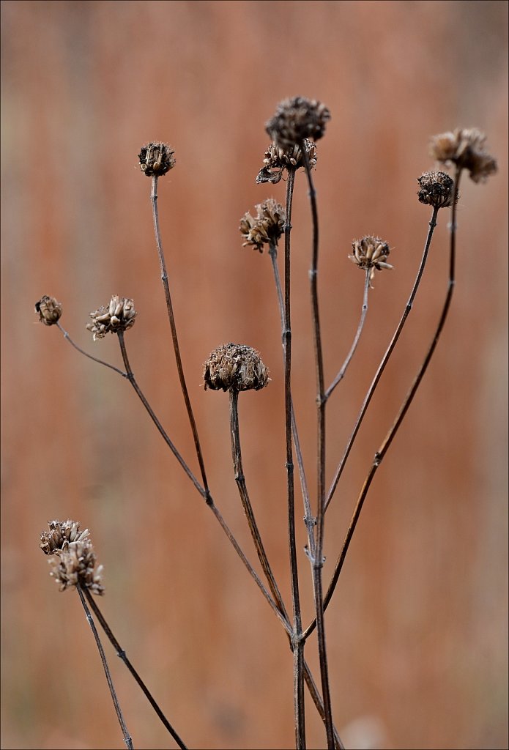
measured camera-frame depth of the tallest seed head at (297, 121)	20.2 centimeters
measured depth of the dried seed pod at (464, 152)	19.2 centimeters
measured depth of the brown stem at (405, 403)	21.5 centimeters
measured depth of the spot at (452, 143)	19.2 centimeters
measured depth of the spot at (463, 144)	19.2 centimeters
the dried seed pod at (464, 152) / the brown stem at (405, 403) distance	5.3 centimeters
